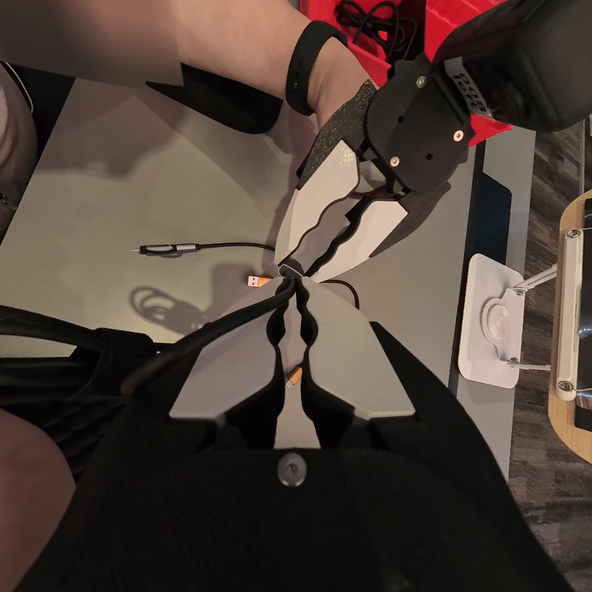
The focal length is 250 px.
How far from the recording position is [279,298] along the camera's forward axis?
0.11 metres

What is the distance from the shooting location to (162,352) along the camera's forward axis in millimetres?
81

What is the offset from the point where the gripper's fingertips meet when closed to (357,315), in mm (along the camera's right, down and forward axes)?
(26, 15, -45)

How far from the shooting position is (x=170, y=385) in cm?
7.2

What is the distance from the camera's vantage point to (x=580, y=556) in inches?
68.93

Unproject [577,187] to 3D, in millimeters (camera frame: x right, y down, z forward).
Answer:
(2482, -960, 2193)

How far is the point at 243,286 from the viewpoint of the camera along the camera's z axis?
29.7 cm

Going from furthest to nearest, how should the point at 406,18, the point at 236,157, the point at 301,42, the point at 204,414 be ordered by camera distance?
the point at 406,18 → the point at 236,157 → the point at 301,42 → the point at 204,414

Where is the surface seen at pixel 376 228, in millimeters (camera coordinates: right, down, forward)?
(58, -49, 181)

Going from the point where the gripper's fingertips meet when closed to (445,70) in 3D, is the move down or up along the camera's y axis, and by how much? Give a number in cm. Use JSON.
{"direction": "up", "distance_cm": 12.0}

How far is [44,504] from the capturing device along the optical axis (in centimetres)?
19.2

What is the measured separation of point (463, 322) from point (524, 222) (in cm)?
29.3

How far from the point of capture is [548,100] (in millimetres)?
87

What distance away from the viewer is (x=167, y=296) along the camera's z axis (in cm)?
26.6

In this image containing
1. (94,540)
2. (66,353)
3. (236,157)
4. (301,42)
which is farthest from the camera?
(236,157)

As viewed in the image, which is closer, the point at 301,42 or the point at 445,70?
the point at 445,70

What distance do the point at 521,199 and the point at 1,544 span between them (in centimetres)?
84.8

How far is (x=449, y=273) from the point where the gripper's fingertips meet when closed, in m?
0.39

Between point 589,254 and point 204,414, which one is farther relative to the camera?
point 589,254

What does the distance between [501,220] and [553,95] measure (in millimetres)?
526

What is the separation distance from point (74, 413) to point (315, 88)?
1.150 feet

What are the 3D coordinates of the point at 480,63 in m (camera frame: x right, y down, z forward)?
(0.076, -0.095, 0.101)

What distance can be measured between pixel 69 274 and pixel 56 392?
0.665 ft

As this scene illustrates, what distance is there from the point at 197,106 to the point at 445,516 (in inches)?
14.99

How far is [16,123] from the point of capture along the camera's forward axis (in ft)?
0.91

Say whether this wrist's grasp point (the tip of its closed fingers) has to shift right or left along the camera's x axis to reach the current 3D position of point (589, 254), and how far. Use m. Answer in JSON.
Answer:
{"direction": "right", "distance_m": 0.367}
